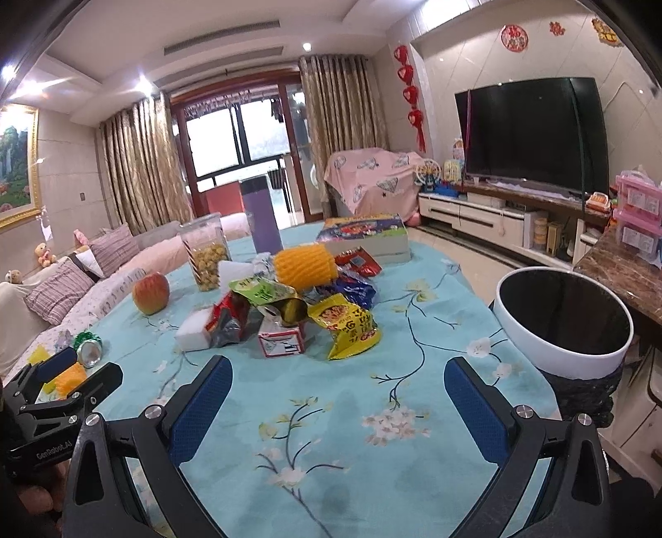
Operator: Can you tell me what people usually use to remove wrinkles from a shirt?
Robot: A clothes iron
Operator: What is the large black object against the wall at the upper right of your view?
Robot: A flat-screen television
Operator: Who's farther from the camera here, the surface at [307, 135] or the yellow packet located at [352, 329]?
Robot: the surface at [307, 135]
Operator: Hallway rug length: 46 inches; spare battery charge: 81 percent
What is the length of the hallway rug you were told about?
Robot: 46 inches
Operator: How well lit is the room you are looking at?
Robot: The room is brightly lit by ceiling lights and daylight from the glass doors.
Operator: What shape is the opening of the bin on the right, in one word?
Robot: Round
